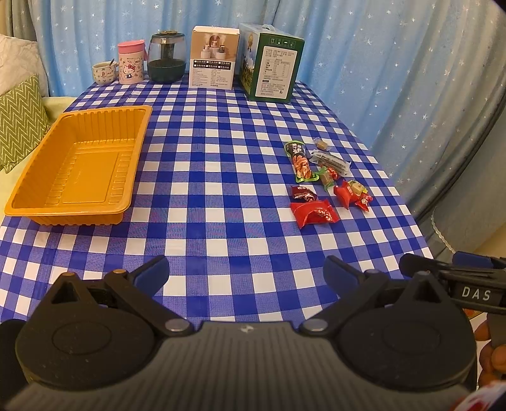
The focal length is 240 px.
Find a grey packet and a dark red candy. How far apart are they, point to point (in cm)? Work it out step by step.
Grey packet: at (330, 160), depth ≈ 46.3 cm
Dark red candy: at (302, 193), depth ≈ 39.4 cm
Gap in the image plane ≈ 10.7 cm
Depth gap = 46.3 − 39.4 = 6.9 cm
Distance = √(gap in the image plane² + depth gap²) = √(10.7² + 6.9²) = 12.7 cm
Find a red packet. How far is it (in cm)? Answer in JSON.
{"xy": [313, 213], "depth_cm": 35.5}
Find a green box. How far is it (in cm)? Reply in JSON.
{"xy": [272, 65], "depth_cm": 56.1}
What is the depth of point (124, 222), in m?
0.315
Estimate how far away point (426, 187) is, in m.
1.107
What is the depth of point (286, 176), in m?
0.440
